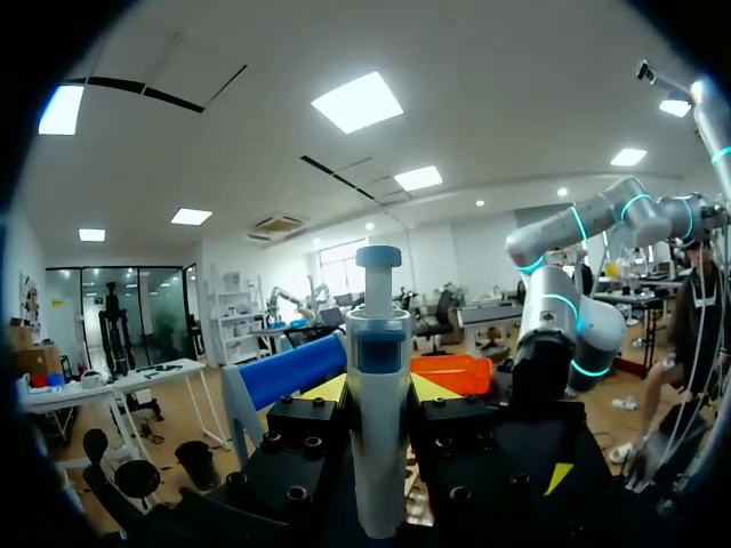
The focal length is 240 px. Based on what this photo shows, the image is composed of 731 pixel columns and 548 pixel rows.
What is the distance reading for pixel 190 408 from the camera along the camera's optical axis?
6.458 feet

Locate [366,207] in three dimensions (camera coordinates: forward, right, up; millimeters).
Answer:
(4228, -202, 1424)

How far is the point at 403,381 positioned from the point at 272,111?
2.233 metres

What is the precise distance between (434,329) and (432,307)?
1283mm

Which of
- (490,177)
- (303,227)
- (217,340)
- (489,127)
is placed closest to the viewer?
(489,127)

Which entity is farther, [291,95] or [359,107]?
[359,107]

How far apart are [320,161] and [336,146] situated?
0.328 metres

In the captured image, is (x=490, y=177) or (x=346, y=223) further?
(x=346, y=223)

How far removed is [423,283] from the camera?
553.6 centimetres

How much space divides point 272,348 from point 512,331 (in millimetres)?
4826

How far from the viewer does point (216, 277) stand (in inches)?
160.44

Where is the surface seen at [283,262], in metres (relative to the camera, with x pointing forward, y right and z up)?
(5.829, -2.370, 0.607)

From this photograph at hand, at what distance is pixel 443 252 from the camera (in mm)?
5346

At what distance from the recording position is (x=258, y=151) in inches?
78.02

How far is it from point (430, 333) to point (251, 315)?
3572mm

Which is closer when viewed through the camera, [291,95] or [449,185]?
[291,95]

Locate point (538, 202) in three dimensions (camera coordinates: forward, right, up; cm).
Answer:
(421.9, 351.6, 181.9)

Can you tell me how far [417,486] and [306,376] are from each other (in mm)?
277

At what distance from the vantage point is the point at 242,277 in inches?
184.07

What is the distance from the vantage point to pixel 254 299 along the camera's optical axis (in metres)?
4.776

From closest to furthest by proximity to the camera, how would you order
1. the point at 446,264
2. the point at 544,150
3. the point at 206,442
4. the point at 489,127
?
the point at 206,442 → the point at 489,127 → the point at 544,150 → the point at 446,264

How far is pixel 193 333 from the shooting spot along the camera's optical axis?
448.0cm

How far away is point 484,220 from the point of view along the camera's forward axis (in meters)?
5.019
